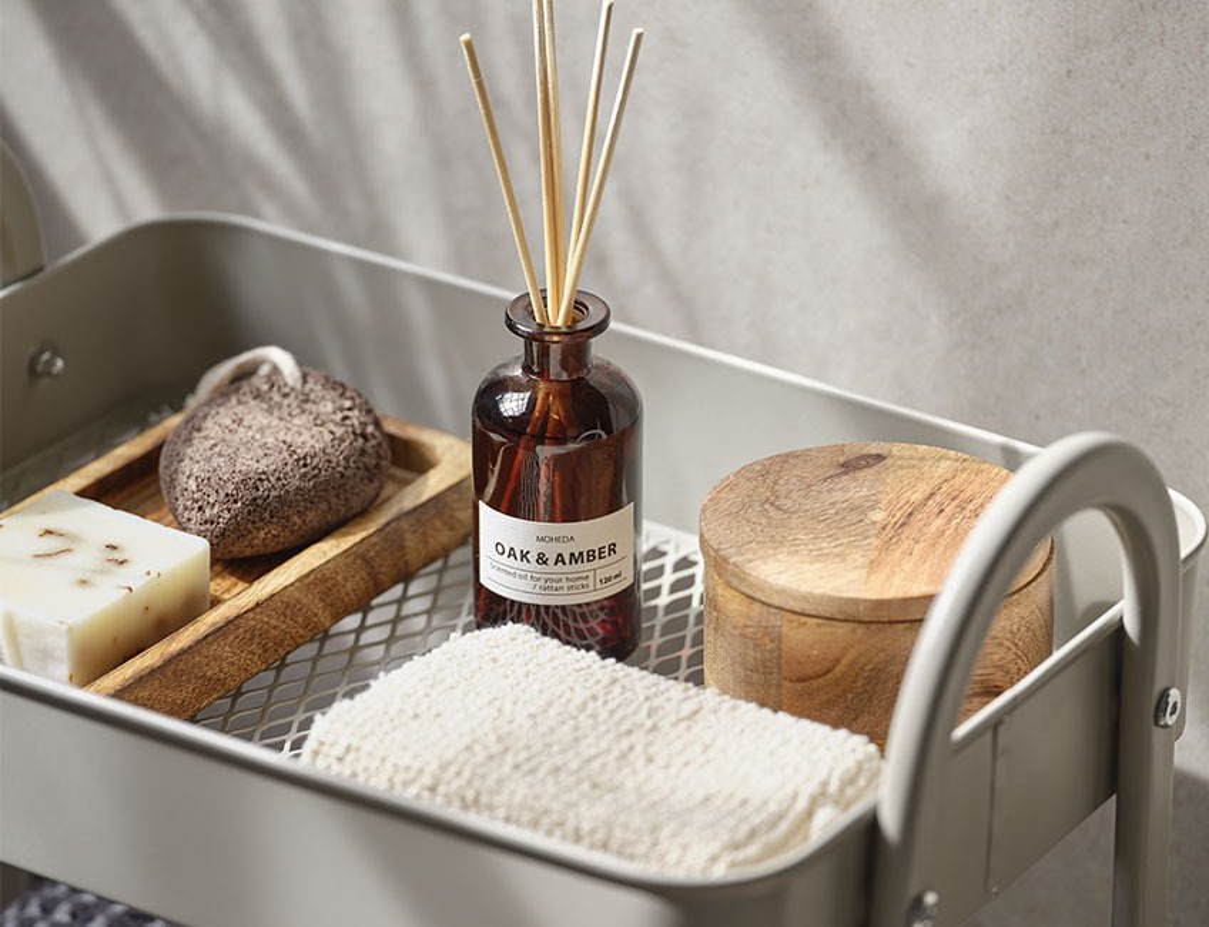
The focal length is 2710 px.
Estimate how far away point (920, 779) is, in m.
0.737
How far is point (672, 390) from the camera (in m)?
0.990
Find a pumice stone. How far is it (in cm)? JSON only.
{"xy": [271, 457], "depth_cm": 94.7}
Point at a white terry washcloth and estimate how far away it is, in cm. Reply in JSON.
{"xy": [593, 753], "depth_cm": 78.2}
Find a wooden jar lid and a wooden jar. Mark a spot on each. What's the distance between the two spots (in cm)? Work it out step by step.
Wooden jar lid: pixel (849, 526), depth: about 85.5 cm
Wooden jar: pixel (851, 578), depth: about 82.2 cm
Difference across the image: about 1.5 cm
Depth difference = 85.5 - 82.2 = 3.3 cm
Distance = sqrt(difference across the image^2 + depth difference^2) = sqrt(1.5^2 + 3.3^2) = 3.6 cm
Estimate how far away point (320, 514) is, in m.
0.947
